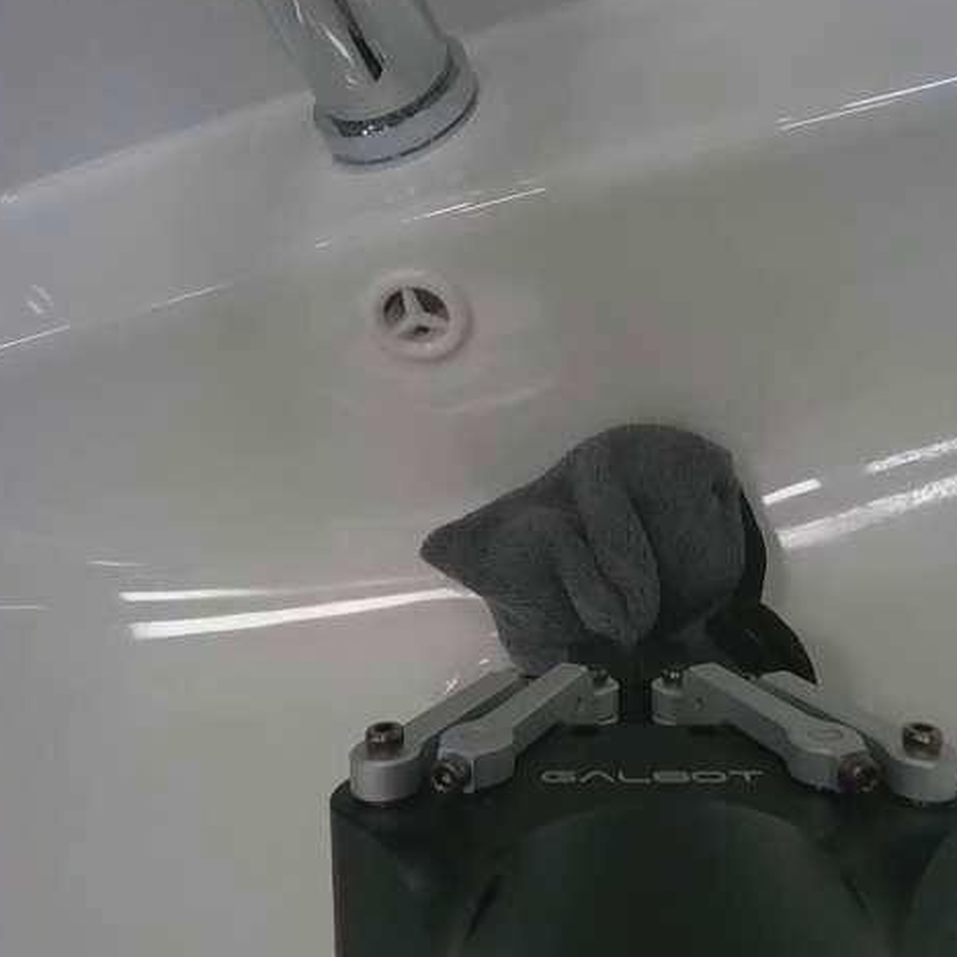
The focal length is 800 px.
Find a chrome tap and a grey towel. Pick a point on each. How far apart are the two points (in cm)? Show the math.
Chrome tap: at (392, 85), depth ≈ 21.8 cm
Grey towel: at (619, 548), depth ≈ 20.8 cm
Difference across the image ≈ 14.0 cm
Depth difference = 21.8 − 20.8 = 1.0 cm
Total distance = √(difference across the image² + depth difference²) = √(14.0² + 1.0²) = 14.0 cm
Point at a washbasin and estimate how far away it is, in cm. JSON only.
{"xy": [937, 279], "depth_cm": 20.1}
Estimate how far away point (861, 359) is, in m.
0.21
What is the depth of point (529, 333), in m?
0.22
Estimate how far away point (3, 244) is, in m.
0.27
